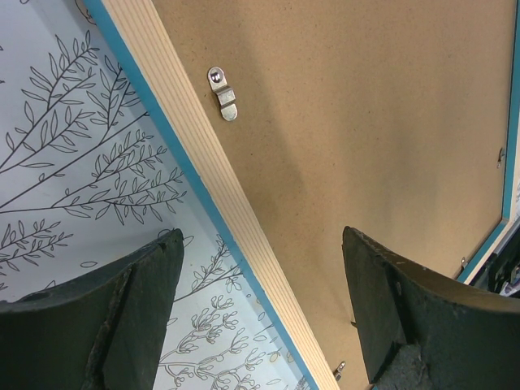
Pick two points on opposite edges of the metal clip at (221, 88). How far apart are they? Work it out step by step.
Real span ≈ 2.3 cm
Endpoints: (213, 67), (234, 119)
Span in pixels = √((234 - 213)² + (119 - 67)²) = 56 px
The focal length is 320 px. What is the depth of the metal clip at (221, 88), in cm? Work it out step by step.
Depth = focal length · real span / span in pixels = 320 · 2.3 / 56 = 13.1 cm
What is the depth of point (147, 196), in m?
0.138
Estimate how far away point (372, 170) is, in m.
0.213
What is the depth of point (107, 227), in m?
0.132
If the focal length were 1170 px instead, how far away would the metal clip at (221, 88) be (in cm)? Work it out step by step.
Depth = focal length · real span / span in pixels = 1170 · 2.3 / 56 = 48.1 cm
